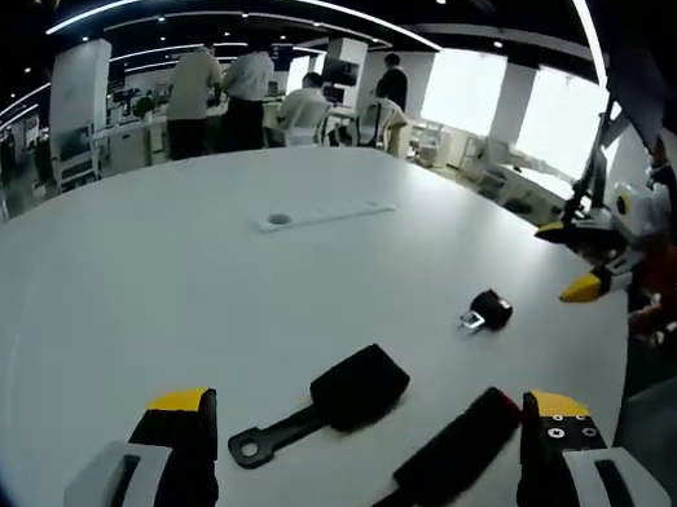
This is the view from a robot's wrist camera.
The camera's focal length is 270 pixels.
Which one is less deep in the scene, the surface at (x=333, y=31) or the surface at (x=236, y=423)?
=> The surface at (x=236, y=423)
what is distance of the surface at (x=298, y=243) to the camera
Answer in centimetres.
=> 41.6 centimeters
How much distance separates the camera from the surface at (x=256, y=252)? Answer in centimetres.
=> 38.6 centimeters
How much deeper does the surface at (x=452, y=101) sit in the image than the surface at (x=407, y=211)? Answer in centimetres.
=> 334.0 centimeters
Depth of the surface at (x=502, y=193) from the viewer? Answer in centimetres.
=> 193.0 centimeters
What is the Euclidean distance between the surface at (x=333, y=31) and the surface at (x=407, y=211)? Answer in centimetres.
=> 576.3 centimeters
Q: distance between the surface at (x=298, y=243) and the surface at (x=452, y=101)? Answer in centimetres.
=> 480.7 centimeters
